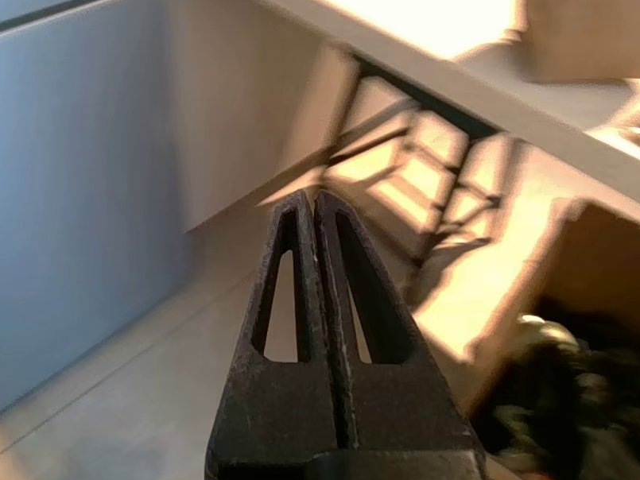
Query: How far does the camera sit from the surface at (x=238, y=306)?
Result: It's 48.8 in away.
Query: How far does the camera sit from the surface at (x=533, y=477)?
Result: It's 41.0 in away.
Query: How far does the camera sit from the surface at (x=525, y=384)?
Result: It's 40.3 in away.
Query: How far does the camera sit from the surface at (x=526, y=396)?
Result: It's 40.5 in away.
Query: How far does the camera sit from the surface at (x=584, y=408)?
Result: It's 41.7 in away.
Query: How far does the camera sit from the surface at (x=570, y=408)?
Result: It's 41.6 in away.
